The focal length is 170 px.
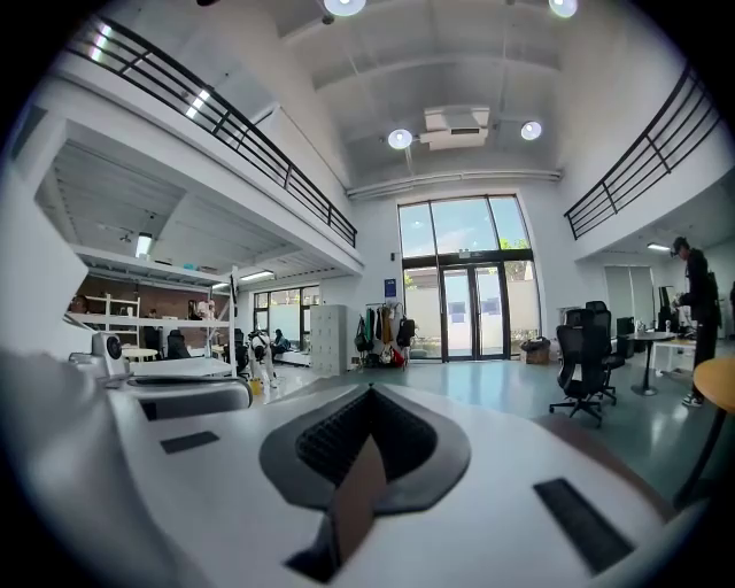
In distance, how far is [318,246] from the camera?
269.3 cm

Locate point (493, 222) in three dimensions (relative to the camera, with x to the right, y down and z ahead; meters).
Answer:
(3.237, -1.958, 3.794)

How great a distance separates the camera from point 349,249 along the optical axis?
11.685 ft

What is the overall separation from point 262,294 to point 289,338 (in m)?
2.028

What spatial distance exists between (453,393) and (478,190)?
4859mm

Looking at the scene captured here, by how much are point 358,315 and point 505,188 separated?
5226 millimetres

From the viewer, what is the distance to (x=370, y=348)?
12.775 feet

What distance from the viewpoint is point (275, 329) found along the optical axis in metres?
5.247

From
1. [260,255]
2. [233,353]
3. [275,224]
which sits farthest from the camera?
[260,255]

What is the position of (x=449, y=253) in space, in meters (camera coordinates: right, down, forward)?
(2.006, -1.094, 4.092)

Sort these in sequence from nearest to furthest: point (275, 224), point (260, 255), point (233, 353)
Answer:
point (233, 353) → point (275, 224) → point (260, 255)

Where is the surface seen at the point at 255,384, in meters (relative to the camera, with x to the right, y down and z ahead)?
(-2.095, 1.602, 2.605)

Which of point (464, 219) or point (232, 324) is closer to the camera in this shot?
point (232, 324)

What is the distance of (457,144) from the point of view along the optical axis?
119.94 inches

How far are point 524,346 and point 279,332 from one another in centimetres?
650.7

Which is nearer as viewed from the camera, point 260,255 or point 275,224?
point 275,224

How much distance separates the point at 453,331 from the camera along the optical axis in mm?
3916

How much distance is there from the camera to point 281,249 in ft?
9.697

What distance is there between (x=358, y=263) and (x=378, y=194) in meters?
2.110

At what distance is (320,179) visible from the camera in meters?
3.340

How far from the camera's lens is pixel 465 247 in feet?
13.116

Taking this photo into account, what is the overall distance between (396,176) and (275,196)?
3.868 m

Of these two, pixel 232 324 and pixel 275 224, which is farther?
pixel 275 224
